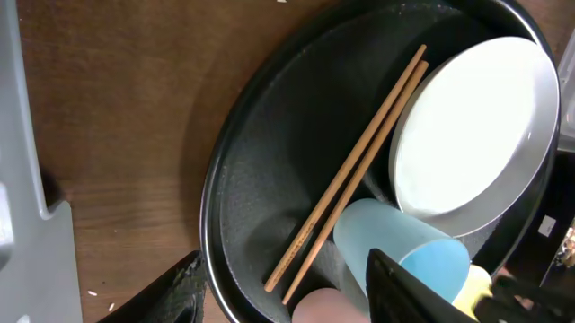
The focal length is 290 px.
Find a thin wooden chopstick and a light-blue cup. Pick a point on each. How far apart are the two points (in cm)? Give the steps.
Thin wooden chopstick: at (370, 130), depth ≈ 23.6 cm
Light-blue cup: at (374, 225), depth ≈ 22.0 cm
Difference across the image ≈ 7.4 cm
Depth difference = 23.6 − 22.0 = 1.6 cm
Distance = √(difference across the image² + depth difference²) = √(7.4² + 1.6²) = 7.6 cm
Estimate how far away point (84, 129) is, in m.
0.18
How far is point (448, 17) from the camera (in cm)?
22.9
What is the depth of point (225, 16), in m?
0.18
